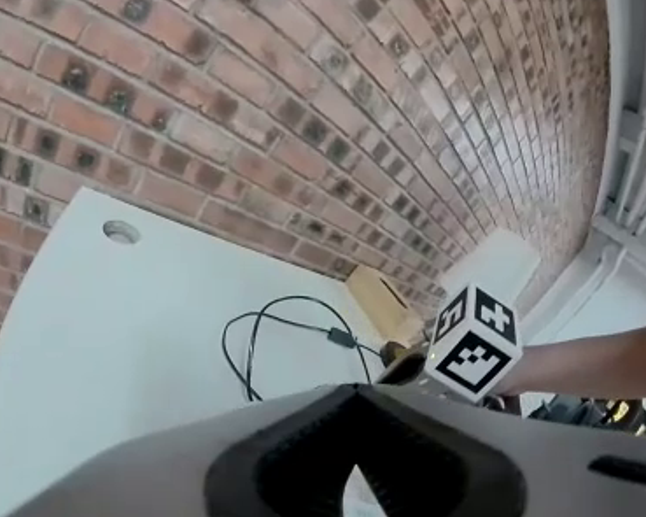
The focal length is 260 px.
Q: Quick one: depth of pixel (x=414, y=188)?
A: About 69cm.
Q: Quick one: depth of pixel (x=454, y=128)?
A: About 62cm.
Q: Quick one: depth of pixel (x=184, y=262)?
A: About 41cm.
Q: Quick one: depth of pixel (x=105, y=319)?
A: About 25cm.
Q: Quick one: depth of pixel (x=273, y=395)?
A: About 31cm.
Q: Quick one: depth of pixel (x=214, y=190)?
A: About 48cm.
